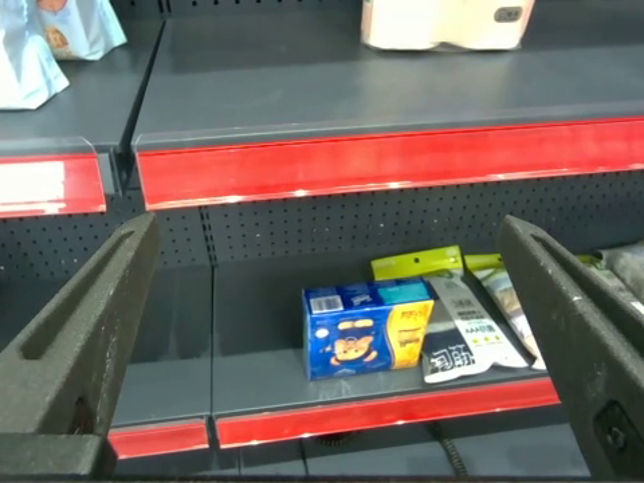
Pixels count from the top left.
### Am I right that the surface at (455, 310) is closer to the camera than the shelf at (408, 148), or not?
[A] Yes
[B] No
[B]

### What's the depth of the surface at (168, 223) in this frame?
[A] 116.1 cm
[B] 70.7 cm
[B]

### Give the 3D distance separating the shelf at (408, 148) and the surface at (455, 310).
[A] 82.3 cm
[B] 22.1 cm
[C] 42.7 cm
[D] 158.7 cm
[C]

### How far off is the surface at (4, 446) from the surface at (624, 431)?
[A] 4.7 cm
[B] 10.3 cm
[B]

